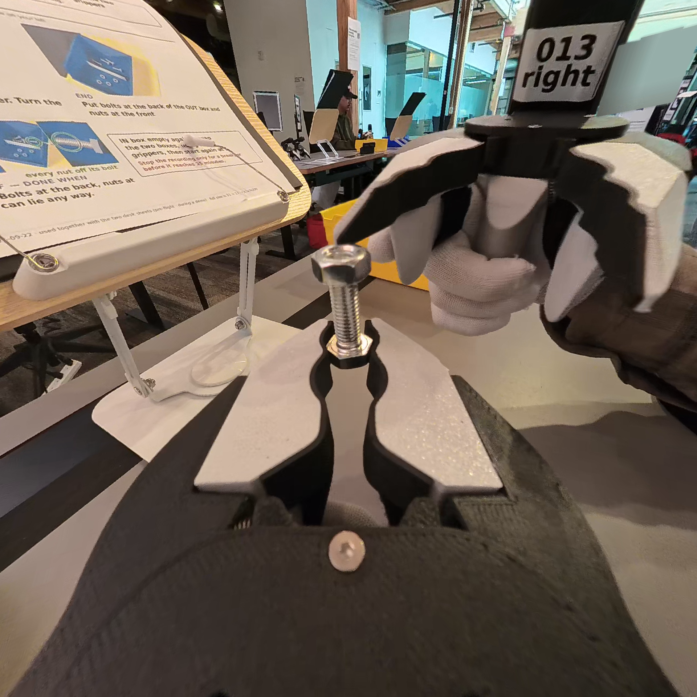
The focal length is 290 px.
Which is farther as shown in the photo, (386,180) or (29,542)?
(29,542)

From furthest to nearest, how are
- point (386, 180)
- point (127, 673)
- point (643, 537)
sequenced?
point (643, 537), point (386, 180), point (127, 673)

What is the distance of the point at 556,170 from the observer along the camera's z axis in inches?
5.46

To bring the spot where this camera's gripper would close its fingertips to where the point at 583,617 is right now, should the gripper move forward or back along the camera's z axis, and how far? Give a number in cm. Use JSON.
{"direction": "back", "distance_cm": 9.8}

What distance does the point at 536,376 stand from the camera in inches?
12.79

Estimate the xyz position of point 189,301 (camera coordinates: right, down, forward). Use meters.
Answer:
(-1.138, -0.336, 2.091)

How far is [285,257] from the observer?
2.67 metres

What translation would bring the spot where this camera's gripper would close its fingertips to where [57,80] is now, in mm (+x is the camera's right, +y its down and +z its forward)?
(-213, -186, 71)

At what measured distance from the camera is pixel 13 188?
17.6 centimetres

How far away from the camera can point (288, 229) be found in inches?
99.24

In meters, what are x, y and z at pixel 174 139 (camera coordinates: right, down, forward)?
(-0.152, -0.182, 0.256)

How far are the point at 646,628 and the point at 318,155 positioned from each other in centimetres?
318.0

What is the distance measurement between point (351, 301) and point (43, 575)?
0.28 m

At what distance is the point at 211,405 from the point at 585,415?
33.6 centimetres

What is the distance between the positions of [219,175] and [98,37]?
14.0 cm

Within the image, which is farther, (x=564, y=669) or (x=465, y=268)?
(x=465, y=268)

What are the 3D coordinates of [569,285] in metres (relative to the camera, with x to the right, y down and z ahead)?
(0.088, -0.025, 0.116)

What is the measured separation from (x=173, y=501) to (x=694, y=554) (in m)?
0.31

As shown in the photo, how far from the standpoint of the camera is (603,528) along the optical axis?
20.5cm

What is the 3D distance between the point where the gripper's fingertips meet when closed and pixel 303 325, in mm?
292

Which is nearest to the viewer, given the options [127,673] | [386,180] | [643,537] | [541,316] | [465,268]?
[127,673]

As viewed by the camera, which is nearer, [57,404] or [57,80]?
[57,80]

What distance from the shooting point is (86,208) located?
19.4 centimetres

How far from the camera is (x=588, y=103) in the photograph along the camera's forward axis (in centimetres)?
15.3

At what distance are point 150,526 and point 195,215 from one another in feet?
0.74

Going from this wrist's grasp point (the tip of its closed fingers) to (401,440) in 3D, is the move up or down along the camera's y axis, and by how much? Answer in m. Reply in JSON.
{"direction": "down", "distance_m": 0.033}

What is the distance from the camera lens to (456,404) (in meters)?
0.08
